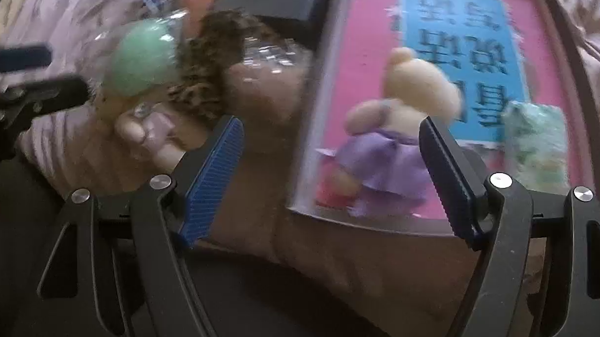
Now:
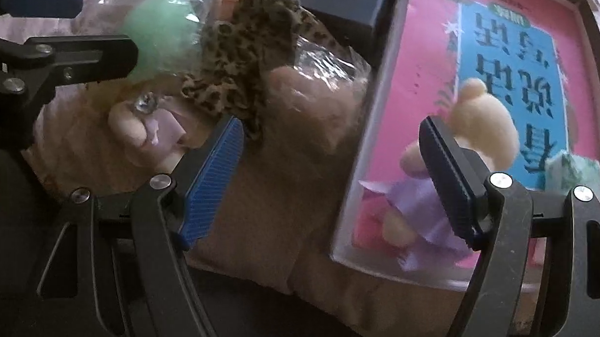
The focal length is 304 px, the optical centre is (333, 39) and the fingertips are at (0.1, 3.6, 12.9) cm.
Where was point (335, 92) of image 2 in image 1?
[280, 77]
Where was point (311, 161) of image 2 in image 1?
[270, 135]
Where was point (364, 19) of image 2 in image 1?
[299, 16]
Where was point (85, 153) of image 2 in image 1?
[100, 166]
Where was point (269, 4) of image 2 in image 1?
[221, 17]
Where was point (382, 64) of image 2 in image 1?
[326, 50]
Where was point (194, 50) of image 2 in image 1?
[173, 63]
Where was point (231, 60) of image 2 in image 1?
[202, 66]
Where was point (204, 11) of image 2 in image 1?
[177, 31]
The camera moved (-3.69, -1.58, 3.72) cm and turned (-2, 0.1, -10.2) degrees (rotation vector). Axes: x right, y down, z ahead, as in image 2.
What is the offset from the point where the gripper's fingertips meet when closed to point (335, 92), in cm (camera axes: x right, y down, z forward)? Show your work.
In image 1: (280, 77)
Lens distortion: small
With the camera's turn undone = (280, 77) rotated by (2, -0.1, 10.2) degrees = (275, 56)
Parallax in x = 275 - 335 = -60 px
Pixels from centre = 275 - 333 = -58 px
Depth = (focal length * move right - pixels from centre * move ahead) / parallax = (304 * (-3.69) - (-58) * 3.72) / (-60) = (-1121.76 - (-215.76)) / (-60) = -906 / (-60) = 15.1 cm
Right of the camera = (x - centre x) * depth / focal length = (335 - 333) * 15.1 / 304 = 0.1 cm
Down from the camera = (y - centre y) * depth / focal length = (92 - 39) * 15.1 / 304 = 2.6 cm
From the fingertips = (right, down, depth) - fingertips = (0.1, 2.6, 15.1) - (0.1, 3.6, 12.9) = (0.0, -1.0, 2.2) cm
Between the fingers? no
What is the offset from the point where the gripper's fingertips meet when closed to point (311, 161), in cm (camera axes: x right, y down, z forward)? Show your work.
In image 1: (270, 135)
Lens distortion: small
With the camera's turn undone = (270, 135) rotated by (2, -0.1, 10.2) degrees = (255, 111)
Parallax in x = 255 - 311 = -56 px
Pixels from centre = 255 - 333 = -78 px
Depth = (focal length * move right - pixels from centre * move ahead) / parallax = (304 * (-3.69) - (-78) * 3.72) / (-56) = (-1121.76 - (-290.16)) / (-56) = -831.6 / (-56) = 14.8 cm
Right of the camera ~ -1.2 cm
Down from the camera ~ 6.3 cm
From the fingertips = (right, down, depth) - fingertips = (-1.2, 6.3, 14.8) - (0.1, 3.6, 12.9) = (-1.3, 2.7, 1.9) cm
Between the fingers? no
